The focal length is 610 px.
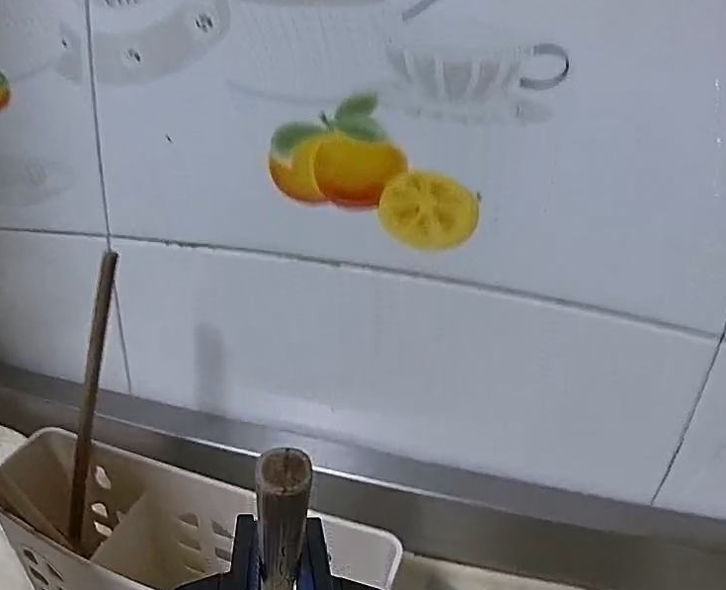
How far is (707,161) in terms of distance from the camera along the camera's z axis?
23.5 centimetres

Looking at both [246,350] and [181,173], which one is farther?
[246,350]

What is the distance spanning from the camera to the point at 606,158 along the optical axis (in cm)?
24.8

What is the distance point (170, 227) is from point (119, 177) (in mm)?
41

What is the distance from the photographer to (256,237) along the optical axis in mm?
305

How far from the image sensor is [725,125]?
0.741 feet

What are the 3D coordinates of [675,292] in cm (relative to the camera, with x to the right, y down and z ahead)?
(14.9, -0.6, 26.3)

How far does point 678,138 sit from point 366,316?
176 millimetres

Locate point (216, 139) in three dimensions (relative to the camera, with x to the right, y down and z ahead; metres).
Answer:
(-0.069, -0.077, 0.286)

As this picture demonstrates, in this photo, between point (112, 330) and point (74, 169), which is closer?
point (74, 169)

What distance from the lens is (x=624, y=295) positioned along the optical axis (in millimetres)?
271

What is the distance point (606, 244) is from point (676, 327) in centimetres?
5.5

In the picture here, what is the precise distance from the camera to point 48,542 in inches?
8.81

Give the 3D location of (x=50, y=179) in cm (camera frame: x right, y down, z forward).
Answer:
(-17.7, -7.3, 31.7)

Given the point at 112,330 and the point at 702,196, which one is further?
the point at 112,330

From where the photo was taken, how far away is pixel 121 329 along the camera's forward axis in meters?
0.352

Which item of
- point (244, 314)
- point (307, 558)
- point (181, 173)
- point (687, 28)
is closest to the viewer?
point (307, 558)

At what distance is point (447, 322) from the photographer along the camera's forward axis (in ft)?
0.983

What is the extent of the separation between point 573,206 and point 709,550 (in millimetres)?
210

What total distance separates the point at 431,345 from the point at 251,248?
4.08 inches

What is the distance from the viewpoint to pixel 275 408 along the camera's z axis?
13.72 inches

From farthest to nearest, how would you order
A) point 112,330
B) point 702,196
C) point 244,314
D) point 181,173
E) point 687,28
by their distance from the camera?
point 112,330
point 244,314
point 181,173
point 702,196
point 687,28

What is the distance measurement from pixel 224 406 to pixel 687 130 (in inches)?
11.59
